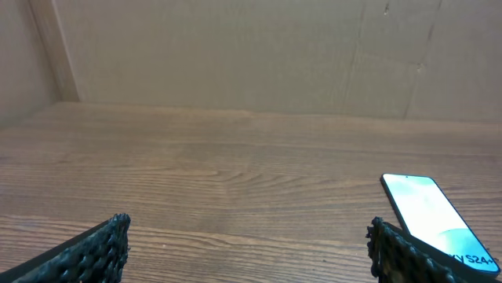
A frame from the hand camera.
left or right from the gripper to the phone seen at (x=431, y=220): right
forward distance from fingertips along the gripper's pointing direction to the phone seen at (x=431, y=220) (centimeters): 16.7
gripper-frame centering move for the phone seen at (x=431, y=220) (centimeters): right by 22.2, then down by 15.1
